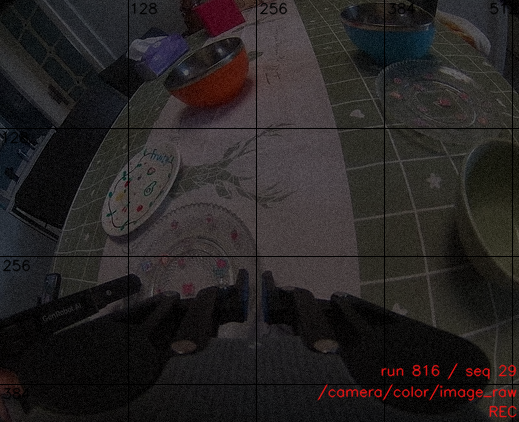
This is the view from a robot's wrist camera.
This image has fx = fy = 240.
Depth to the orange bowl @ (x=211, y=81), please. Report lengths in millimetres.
~264 mm

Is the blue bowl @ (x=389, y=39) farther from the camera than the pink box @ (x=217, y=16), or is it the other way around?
the pink box

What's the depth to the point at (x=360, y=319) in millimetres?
~67 mm

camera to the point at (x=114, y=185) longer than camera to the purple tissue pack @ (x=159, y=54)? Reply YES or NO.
NO

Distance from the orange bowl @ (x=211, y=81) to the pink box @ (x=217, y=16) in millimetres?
~514 mm

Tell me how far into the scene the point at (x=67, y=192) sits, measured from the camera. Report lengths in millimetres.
~415 mm

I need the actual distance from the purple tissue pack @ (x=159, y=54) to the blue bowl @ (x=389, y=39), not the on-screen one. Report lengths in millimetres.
~622 mm

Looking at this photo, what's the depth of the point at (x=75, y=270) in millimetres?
~294 mm

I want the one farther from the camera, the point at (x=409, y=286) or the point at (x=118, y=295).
the point at (x=118, y=295)

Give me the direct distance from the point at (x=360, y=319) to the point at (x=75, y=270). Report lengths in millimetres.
~388 mm

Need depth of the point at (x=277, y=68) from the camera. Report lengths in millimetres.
~321 mm

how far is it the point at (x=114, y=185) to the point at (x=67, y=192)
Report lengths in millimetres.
~218 mm

